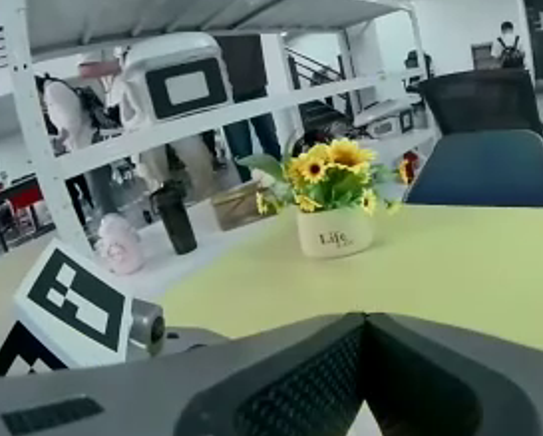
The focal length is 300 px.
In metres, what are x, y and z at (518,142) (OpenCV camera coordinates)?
(0.603, -0.176, 0.559)

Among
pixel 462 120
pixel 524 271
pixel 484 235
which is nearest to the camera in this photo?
pixel 524 271

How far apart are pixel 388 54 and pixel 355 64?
12.423ft

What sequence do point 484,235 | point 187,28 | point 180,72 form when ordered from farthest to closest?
point 187,28 > point 180,72 > point 484,235

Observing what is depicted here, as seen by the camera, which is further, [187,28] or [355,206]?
[187,28]

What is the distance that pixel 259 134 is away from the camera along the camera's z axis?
2316 millimetres

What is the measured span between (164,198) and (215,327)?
0.546m

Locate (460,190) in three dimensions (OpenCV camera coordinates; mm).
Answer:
(464, -60, 642)

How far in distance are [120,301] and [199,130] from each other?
2.254ft

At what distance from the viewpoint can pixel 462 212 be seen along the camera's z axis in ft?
1.447

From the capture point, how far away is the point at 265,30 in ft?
5.059

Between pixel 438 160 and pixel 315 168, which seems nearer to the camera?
pixel 315 168

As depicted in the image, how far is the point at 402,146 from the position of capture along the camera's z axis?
4.889 ft

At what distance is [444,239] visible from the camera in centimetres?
39.4

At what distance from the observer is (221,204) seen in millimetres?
967

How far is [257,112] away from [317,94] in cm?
28.7

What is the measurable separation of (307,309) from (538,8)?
6682 mm

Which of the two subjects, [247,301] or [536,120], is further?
[536,120]

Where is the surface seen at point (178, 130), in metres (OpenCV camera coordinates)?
(-0.248, -0.218, 0.777)

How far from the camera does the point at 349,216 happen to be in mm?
426

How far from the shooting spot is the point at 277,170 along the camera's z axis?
1.400 feet

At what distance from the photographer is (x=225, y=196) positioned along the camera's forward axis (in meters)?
0.995
